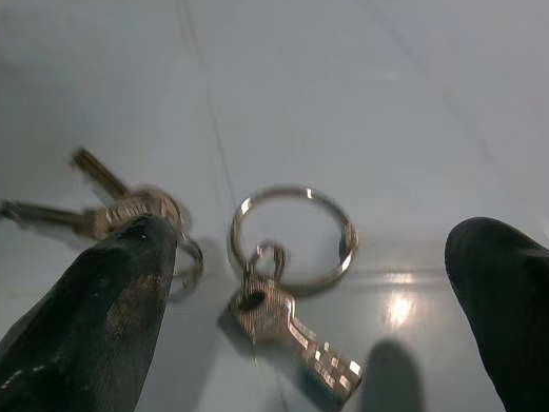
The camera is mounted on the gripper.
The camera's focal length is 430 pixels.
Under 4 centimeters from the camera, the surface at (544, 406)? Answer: no
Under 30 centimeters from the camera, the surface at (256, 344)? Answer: yes
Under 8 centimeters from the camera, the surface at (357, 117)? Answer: no
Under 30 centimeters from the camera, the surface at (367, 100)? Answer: yes
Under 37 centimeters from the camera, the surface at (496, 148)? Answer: yes
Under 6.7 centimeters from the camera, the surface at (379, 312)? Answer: no
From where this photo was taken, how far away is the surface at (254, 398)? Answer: 10.3 centimeters
